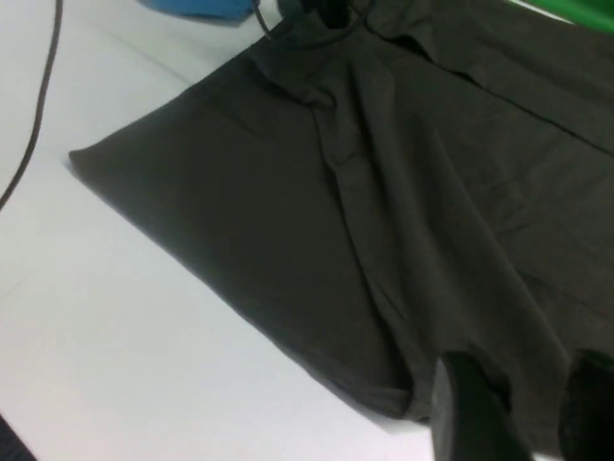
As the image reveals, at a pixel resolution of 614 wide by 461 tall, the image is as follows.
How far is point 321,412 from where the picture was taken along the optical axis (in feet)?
1.350

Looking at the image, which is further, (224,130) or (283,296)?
(224,130)

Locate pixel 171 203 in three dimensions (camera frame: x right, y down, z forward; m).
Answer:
(-0.124, -0.025, 0.532)

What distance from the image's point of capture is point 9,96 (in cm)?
62.5

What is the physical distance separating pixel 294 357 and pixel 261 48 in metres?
0.379

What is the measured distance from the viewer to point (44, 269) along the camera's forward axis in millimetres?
491

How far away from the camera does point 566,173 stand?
540 millimetres

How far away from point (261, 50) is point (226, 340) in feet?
1.174

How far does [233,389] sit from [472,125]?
34.8 centimetres

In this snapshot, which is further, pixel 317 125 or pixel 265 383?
pixel 317 125

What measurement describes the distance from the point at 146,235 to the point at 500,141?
0.344 meters

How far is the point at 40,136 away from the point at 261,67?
9.47 inches

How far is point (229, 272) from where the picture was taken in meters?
0.485

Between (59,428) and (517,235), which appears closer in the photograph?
(59,428)

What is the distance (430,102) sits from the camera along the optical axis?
0.603 m

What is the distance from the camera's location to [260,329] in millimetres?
453

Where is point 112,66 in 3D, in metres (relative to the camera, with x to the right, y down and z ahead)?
(-0.216, -0.183, 0.652)

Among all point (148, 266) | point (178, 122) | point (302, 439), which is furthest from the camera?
point (178, 122)

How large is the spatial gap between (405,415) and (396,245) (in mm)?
147

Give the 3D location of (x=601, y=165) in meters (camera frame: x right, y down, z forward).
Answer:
(0.274, -0.060, 0.545)

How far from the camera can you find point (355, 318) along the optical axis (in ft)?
1.489

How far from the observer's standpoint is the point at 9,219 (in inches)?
20.68

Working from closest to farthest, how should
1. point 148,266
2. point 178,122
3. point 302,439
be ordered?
point 302,439, point 148,266, point 178,122
